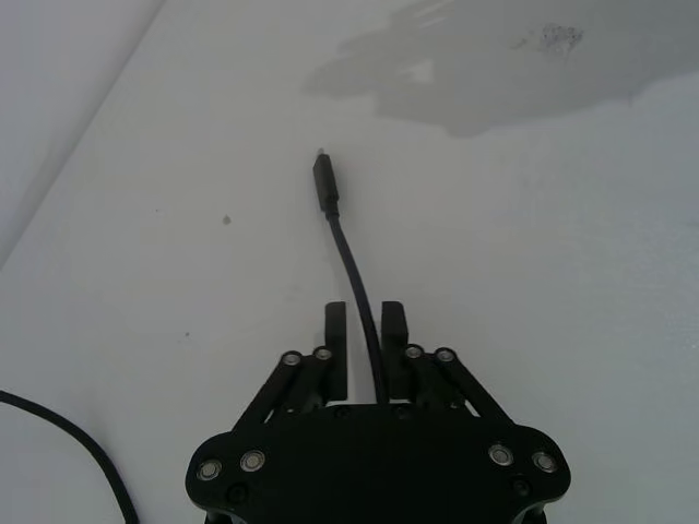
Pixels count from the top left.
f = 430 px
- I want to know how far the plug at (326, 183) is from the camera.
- 19.5 centimetres
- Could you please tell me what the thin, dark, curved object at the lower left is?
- A black cable
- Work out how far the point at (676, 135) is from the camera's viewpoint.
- 17.3 centimetres
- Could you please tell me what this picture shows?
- It shows a black robotic gripper over a pale surface, with a black cable lying between its jaws and ending in a small connector.
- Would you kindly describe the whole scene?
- A black two-jawed gripper reaches in from the bottom of the view over a whitish surface with a few small marks. A black cable with a connector at its end runs up between the jaws, and another stretch of black cable curves at the lower left. A soft grey shadow falls across the upper right.
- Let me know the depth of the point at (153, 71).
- 29.4 centimetres
